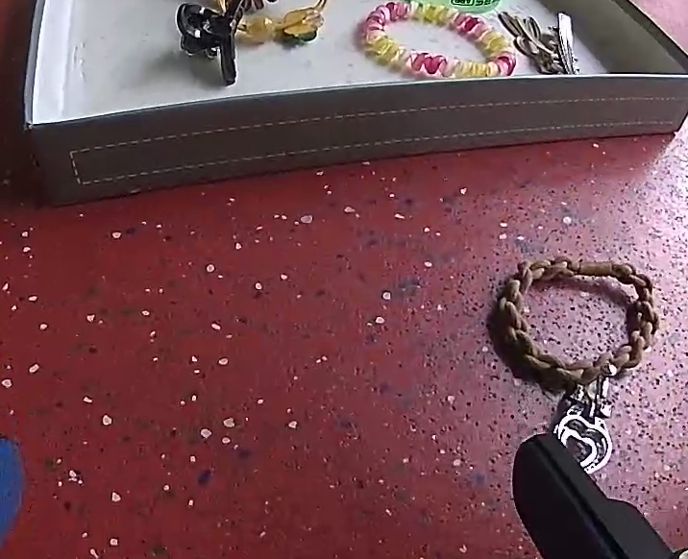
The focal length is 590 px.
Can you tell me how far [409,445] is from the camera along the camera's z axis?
15.6 centimetres

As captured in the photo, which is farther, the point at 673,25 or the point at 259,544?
the point at 673,25

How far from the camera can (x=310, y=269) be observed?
0.611 ft

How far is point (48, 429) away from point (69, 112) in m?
0.135

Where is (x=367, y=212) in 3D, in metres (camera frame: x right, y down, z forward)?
(0.008, -0.023, 0.204)

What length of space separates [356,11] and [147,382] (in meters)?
0.215

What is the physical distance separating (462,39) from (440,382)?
18.4 centimetres

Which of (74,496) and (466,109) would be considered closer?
(74,496)

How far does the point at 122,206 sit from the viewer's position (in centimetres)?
19.2

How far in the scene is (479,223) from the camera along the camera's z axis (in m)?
0.208

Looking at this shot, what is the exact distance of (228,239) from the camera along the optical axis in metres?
0.189

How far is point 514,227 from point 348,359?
83 mm

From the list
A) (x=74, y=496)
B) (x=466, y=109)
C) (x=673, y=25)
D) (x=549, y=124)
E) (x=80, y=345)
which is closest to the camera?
(x=74, y=496)

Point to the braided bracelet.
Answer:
(573, 321)

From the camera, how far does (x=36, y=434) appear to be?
14.2 cm

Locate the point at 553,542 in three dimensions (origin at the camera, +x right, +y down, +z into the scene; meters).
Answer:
(0.039, 0.046, 0.094)

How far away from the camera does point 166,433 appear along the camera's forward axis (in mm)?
149

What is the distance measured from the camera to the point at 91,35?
9.88 inches
